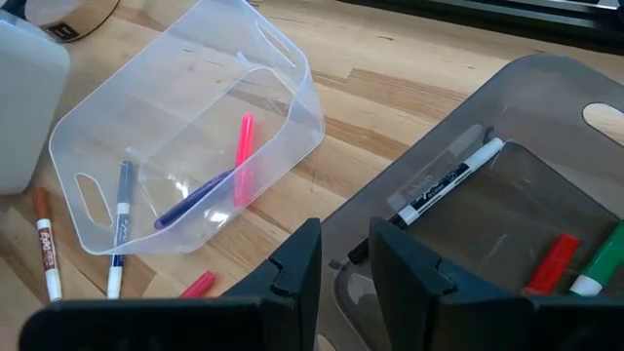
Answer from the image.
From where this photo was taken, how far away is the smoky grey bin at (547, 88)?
About 17.6 centimeters.

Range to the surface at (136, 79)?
About 26.8 centimeters.

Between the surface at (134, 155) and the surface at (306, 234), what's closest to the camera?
The surface at (306, 234).

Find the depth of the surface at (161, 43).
About 26.1 centimeters.

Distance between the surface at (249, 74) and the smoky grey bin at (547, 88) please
About 25.7 centimeters.

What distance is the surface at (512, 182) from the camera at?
About 21.9 centimeters.

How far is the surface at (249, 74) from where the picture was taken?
About 32.7 centimeters.

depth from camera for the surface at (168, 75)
About 36.3 centimeters.

